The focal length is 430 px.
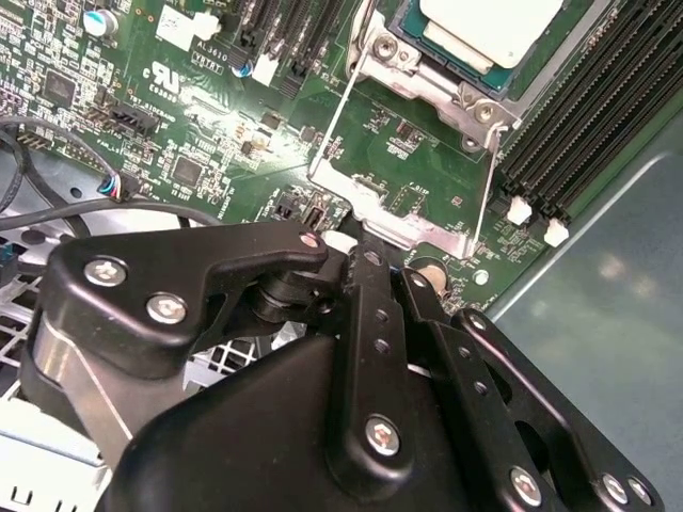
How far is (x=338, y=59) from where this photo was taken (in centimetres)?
16.2

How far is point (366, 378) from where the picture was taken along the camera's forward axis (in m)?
0.072

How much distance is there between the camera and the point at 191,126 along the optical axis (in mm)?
178

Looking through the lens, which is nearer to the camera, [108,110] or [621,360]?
[108,110]

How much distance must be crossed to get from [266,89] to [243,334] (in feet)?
0.355

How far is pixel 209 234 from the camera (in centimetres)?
9.5

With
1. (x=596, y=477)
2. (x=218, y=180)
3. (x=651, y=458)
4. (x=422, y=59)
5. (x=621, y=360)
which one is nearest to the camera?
(x=596, y=477)

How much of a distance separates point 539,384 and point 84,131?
196 millimetres

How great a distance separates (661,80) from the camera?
6.26 inches

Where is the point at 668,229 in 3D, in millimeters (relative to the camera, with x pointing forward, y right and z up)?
(154, 121, 9)

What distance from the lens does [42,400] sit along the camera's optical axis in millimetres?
75

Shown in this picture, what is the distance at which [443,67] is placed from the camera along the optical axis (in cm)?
15.7

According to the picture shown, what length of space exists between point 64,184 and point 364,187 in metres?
0.148

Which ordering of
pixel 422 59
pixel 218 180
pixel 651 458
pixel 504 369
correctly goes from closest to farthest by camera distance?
pixel 504 369, pixel 422 59, pixel 218 180, pixel 651 458

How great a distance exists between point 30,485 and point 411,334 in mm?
183

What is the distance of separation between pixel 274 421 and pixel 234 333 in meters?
0.040

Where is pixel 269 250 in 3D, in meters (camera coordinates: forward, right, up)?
(0.100, -0.017, 0.001)

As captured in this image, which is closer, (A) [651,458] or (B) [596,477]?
(B) [596,477]

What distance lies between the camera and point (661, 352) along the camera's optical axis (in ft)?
0.706

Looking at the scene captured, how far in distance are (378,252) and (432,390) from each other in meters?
0.053

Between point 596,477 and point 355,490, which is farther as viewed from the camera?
point 596,477

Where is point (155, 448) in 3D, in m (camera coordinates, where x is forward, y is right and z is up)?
(0.052, -0.023, -0.024)

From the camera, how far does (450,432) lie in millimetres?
78
